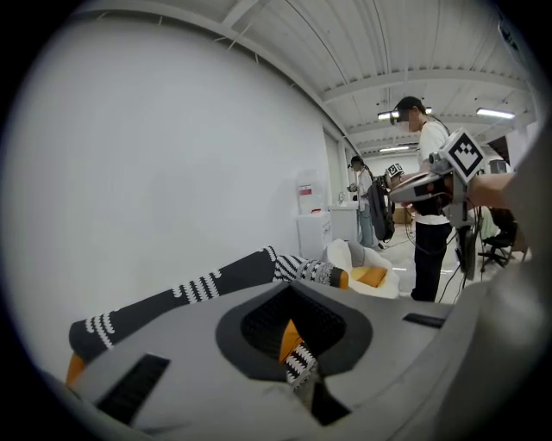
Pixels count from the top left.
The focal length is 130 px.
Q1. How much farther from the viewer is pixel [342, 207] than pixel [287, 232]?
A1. 0.63 m

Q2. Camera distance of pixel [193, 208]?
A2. 0.67 m

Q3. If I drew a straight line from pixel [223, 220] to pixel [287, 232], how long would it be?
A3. 0.67 m

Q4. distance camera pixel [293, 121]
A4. 1.38 m

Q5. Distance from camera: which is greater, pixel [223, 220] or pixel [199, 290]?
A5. Pixel [223, 220]

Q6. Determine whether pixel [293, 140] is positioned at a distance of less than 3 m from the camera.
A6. Yep

